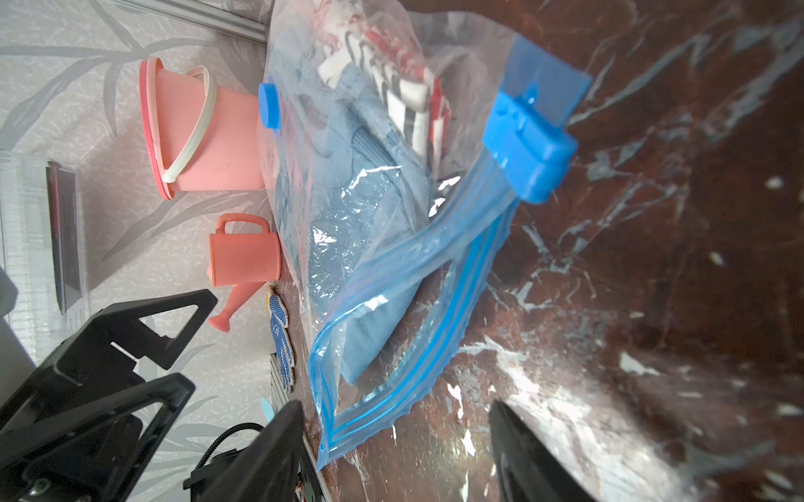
Along the viewing direction, how far away is the blue slider clip at (532, 149)? Report lengths in cm. Return JSON. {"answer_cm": 6.3}
Relative to the claw's center line in the wrist camera, how far up or down is the blue slider clip at (532, 149)? Report lengths in cm. Return JSON. Positive means up. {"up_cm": 7.9}
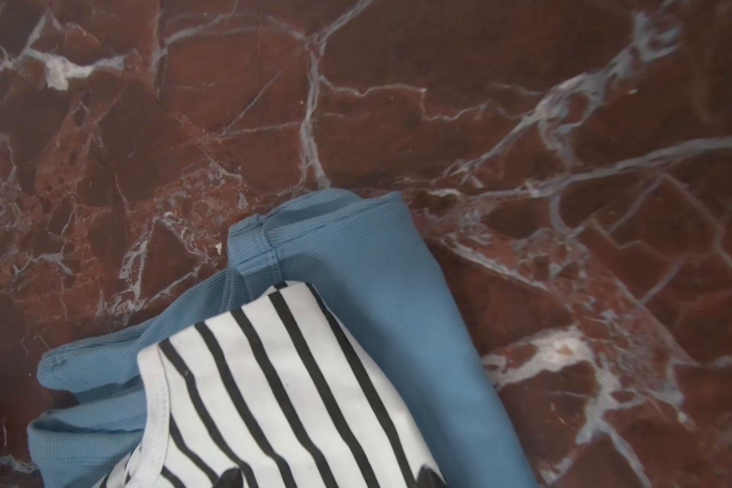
Along the viewing direction, how far away is the blue garment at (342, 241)? Report lengths in cm. Return JSON. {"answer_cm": 16.2}
Relative to the claw's center line in the wrist camera, how far up or down is the blue garment? Report lengths in cm. Return JSON. Count up as positive. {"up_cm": 3.5}
